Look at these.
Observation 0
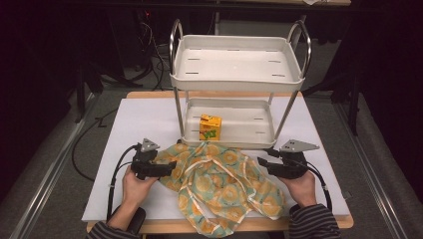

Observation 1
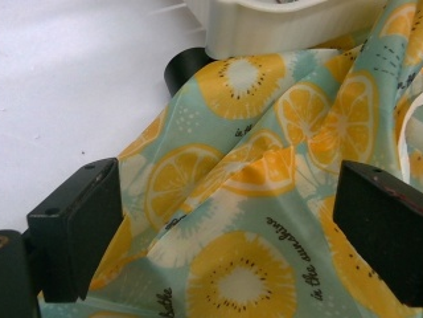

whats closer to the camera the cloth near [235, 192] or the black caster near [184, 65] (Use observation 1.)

the cloth

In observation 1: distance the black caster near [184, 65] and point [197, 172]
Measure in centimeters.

6.9 centimeters

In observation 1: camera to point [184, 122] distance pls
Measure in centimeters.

12.9 centimeters

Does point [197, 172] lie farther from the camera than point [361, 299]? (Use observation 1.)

yes

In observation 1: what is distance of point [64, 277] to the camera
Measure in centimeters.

6.5 centimeters

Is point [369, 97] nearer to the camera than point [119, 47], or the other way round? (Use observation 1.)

point [369, 97]

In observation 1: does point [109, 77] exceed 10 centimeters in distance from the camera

yes

